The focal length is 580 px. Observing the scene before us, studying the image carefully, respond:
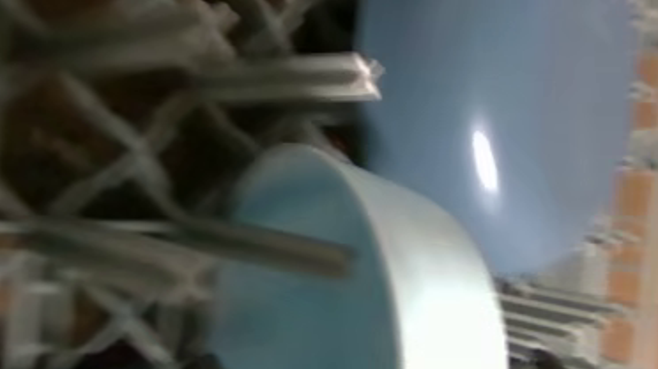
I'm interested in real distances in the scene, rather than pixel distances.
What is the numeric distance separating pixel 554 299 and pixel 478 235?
26.8 centimetres

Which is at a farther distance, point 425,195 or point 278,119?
point 278,119

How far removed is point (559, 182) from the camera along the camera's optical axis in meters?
0.23

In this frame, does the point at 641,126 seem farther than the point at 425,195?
Yes

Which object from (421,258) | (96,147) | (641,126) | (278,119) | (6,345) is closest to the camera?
(421,258)

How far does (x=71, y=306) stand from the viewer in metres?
0.18

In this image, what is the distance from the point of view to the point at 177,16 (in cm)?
12.4

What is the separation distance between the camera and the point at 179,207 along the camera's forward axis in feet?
0.72

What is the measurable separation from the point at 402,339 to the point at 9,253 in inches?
4.67

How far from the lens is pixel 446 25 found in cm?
19.6

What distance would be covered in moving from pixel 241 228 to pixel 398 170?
0.06 m

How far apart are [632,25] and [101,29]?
255 mm

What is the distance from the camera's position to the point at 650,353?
16.92 inches

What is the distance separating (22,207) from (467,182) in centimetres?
14.4

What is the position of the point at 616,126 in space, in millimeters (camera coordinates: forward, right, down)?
(279, 144, -29)

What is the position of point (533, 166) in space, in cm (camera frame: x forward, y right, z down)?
(21.9, 8.0, -0.7)

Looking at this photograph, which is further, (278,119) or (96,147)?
(278,119)

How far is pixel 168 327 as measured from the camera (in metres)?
0.21

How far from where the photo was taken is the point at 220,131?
0.737 ft

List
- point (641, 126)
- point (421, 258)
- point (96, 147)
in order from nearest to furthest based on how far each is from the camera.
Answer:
point (421, 258) < point (96, 147) < point (641, 126)

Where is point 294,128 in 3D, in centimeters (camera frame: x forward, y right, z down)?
(24.8, -1.4, -2.4)

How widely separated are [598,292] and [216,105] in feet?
1.21

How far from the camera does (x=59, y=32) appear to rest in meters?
0.17
